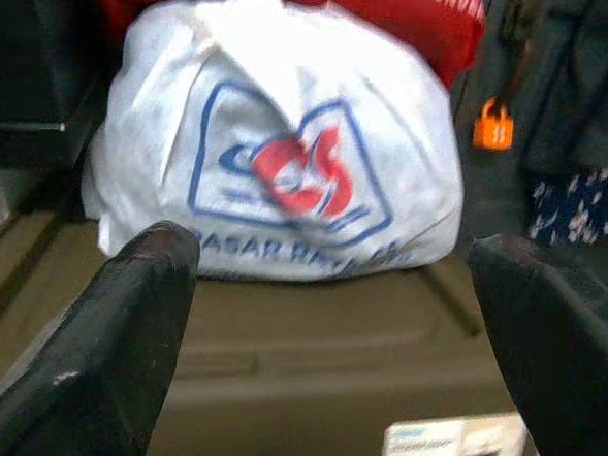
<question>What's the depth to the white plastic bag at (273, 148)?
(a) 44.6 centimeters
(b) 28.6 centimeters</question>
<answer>b</answer>
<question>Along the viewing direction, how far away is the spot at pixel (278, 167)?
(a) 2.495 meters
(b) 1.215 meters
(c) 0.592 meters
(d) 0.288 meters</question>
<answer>d</answer>
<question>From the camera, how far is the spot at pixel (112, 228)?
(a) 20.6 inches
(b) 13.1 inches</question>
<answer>b</answer>
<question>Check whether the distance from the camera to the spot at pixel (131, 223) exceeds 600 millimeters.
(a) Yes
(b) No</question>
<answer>b</answer>
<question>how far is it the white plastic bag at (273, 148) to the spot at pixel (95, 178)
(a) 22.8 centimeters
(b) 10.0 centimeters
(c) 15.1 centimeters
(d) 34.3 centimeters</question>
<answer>c</answer>
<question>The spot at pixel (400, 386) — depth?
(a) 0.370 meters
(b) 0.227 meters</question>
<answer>b</answer>
